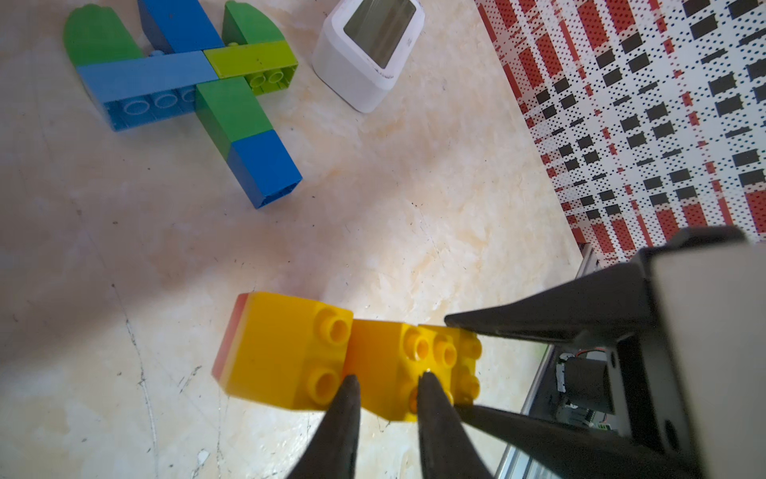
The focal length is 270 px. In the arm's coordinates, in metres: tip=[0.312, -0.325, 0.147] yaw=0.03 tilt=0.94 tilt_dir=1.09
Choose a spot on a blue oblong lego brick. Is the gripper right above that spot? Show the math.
Blue oblong lego brick: pixel (259, 160)
Going straight down, the gripper lands at: (386, 388)
Offset right in the image ≈ -0.042 m
Offset up in the image ≈ 0.122 m
Image right, in the arm's axes = (cos(yaw), sin(yaw)) = (cos(0.03), sin(0.03)) = (1.000, 0.030)
Image up, in the arm's axes = (-sin(yaw), cos(yaw)) = (-0.030, 1.000)
Move = offset right · image right + offset up · image up = -0.042 · (1.000, 0.030) + 0.122 · (-0.030, 1.000) = (-0.046, 0.121) m
Target = tip + move = (0.312, -0.325) + (-0.046, 0.121) = (0.266, -0.204) m
Length of the move = √((-0.046)² + 0.121²) = 0.129 m
Lined up (within 0.02 m)? 0.129 ≥ 0.02, so no
